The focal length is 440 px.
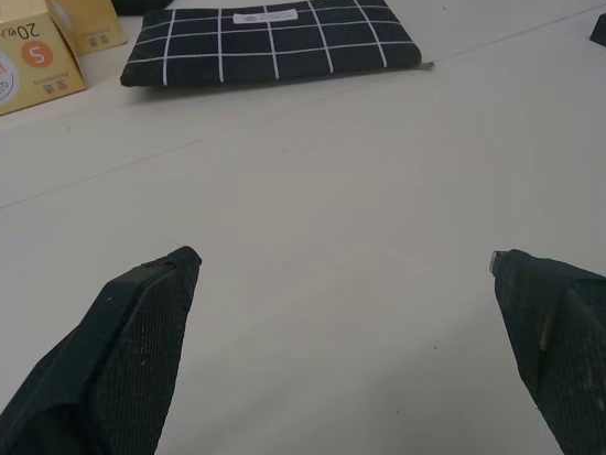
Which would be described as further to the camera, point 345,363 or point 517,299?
point 345,363

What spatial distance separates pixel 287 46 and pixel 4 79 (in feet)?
0.656

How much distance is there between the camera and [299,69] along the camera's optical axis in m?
0.303

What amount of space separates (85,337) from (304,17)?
342mm

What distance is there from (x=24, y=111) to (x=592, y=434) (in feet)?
1.217

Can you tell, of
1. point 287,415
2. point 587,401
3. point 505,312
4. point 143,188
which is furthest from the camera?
point 143,188

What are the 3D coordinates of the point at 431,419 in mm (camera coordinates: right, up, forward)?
(38, -57, 128)

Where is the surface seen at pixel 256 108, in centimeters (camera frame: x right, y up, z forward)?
(-3.2, 8.1, 29.5)

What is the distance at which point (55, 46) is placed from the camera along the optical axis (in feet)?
1.006

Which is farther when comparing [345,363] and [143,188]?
[143,188]

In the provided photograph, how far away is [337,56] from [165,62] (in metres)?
0.120

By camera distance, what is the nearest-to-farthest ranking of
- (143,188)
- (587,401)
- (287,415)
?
(587,401)
(287,415)
(143,188)

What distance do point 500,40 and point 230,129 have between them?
0.749 feet

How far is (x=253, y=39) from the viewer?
1.064 feet

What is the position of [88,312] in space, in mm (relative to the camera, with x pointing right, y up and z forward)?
(-34, -13, 69)

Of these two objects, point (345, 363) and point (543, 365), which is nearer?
point (543, 365)

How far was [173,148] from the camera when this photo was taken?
0.271 meters

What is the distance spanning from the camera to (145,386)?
7.1 cm

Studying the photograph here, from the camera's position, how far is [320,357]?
0.517 feet

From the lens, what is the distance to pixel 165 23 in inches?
13.50

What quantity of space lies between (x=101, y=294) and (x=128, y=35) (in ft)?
1.292

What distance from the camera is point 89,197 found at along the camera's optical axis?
0.244 meters

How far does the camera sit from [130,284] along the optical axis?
0.245 feet
